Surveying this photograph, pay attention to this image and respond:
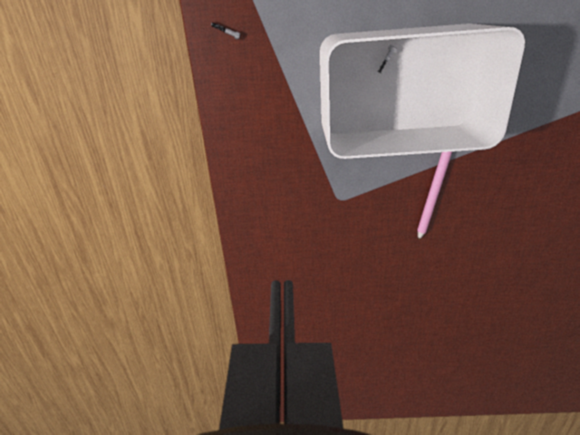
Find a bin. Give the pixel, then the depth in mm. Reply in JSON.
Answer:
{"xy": [418, 89], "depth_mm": 403}

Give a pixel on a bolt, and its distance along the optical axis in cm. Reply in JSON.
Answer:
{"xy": [227, 31], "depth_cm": 37.4}

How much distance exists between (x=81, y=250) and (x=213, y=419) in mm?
1256

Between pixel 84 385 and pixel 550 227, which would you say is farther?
pixel 84 385

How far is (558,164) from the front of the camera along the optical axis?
0.452 meters

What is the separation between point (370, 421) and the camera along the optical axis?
7.063ft

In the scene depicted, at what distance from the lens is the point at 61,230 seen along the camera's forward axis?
1.503 m

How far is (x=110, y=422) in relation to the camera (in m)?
2.151

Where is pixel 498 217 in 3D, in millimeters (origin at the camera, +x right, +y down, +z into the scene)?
(275, -1, 488)

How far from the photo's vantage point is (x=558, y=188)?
46.8cm

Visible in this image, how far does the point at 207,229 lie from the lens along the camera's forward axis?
1.502m

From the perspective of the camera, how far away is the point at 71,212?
1461 millimetres

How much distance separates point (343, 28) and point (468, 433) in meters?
2.570

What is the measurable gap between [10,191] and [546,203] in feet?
5.534

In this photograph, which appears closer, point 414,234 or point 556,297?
point 414,234

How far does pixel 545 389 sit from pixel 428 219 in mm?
456

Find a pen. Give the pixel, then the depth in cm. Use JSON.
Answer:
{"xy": [434, 192], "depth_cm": 45.7}

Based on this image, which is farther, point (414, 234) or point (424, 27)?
point (414, 234)

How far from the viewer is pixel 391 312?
572mm

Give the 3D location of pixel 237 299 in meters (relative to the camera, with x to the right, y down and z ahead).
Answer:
(-0.079, 0.124, 0.558)
